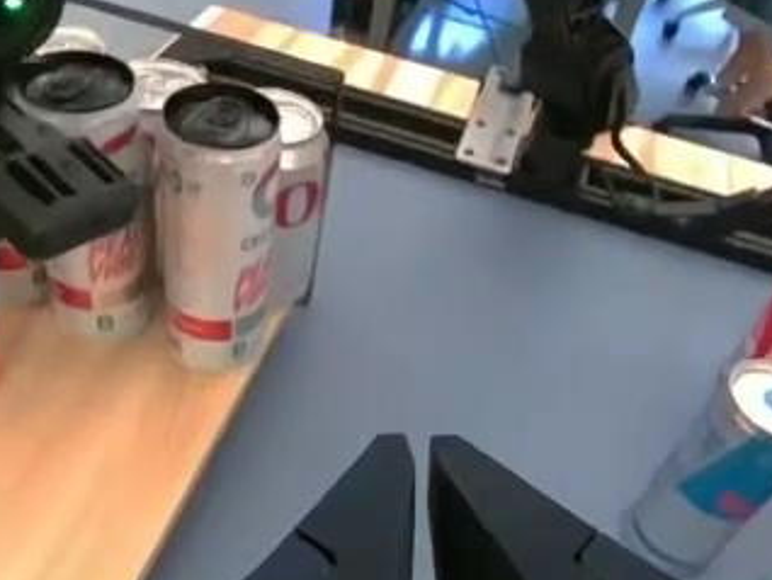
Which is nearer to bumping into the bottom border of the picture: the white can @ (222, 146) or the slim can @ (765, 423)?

the slim can

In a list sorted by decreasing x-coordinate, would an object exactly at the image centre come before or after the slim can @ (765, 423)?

after

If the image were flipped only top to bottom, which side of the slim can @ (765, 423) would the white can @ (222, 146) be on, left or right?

left

